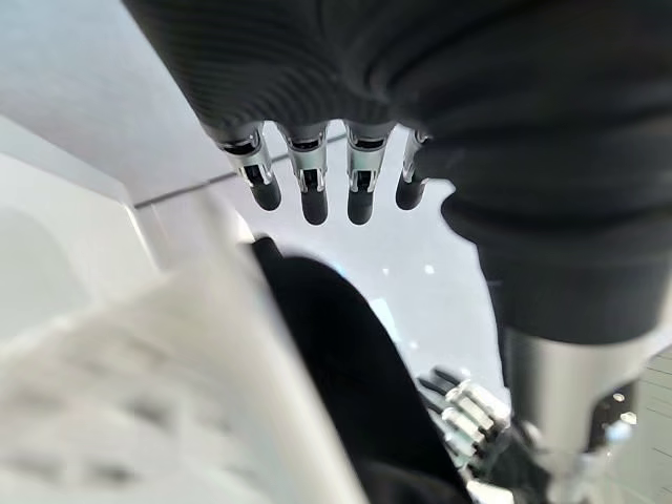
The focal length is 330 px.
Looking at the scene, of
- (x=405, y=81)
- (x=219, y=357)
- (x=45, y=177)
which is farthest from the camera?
(x=45, y=177)

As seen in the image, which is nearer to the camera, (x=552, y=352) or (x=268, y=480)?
(x=552, y=352)

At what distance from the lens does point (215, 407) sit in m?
0.098

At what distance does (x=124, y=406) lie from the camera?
3.84 inches

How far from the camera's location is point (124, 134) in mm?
432

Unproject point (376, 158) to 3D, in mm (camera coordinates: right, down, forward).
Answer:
(14, -49, 141)

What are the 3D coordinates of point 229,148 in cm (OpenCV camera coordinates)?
(-4.5, -4.8, 12.8)

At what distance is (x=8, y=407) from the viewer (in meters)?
0.099

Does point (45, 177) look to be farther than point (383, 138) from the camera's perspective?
Yes

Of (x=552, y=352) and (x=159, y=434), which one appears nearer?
(x=552, y=352)

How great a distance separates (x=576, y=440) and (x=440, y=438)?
0.034 metres

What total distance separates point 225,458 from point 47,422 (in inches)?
2.10

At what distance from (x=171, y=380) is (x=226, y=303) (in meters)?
0.042

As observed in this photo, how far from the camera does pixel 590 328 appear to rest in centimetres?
6.0

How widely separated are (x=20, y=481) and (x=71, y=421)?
0.021 m

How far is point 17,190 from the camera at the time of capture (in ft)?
0.752

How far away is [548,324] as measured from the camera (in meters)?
0.063

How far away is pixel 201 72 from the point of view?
71 millimetres

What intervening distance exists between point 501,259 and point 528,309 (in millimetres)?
12

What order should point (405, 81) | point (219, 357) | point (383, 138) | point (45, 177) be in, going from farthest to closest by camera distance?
point (45, 177) > point (383, 138) > point (219, 357) > point (405, 81)

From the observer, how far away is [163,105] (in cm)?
44.1

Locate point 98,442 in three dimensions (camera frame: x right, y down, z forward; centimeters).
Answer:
(-7.2, 5.0, 9.5)

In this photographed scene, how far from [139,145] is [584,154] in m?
0.521
